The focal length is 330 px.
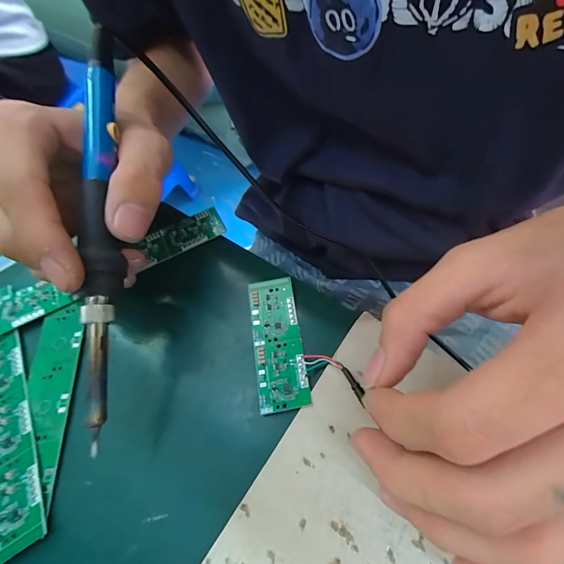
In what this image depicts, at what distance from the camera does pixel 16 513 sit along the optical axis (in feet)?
0.52

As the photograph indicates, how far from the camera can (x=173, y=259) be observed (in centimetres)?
22.0

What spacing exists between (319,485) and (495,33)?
26.5cm

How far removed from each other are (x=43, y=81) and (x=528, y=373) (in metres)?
1.24

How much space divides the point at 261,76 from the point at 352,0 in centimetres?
10.3

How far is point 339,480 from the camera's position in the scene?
0.14m

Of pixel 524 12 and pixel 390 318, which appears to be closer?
pixel 390 318

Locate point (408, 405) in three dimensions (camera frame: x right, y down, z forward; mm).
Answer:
(38, 36, 95)

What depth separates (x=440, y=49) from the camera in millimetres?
202

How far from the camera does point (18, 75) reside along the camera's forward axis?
2.928 ft

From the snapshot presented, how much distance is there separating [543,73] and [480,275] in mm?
171

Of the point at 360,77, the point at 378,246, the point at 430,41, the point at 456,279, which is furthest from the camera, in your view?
the point at 378,246

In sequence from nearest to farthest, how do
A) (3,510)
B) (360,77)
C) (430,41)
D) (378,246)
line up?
(3,510)
(430,41)
(360,77)
(378,246)

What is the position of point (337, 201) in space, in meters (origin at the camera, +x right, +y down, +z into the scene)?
(0.057, -0.079, 0.325)

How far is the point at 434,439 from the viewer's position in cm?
8.2

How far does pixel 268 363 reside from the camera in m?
0.17

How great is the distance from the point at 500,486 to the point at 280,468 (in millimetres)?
97

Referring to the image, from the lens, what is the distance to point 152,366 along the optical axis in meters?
0.21

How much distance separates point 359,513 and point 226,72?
1.066ft

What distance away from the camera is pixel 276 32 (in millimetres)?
234

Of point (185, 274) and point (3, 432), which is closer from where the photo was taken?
point (3, 432)

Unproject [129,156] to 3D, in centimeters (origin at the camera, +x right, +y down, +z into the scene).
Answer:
(-7.3, -6.2, 17.2)

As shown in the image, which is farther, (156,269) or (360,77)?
(360,77)
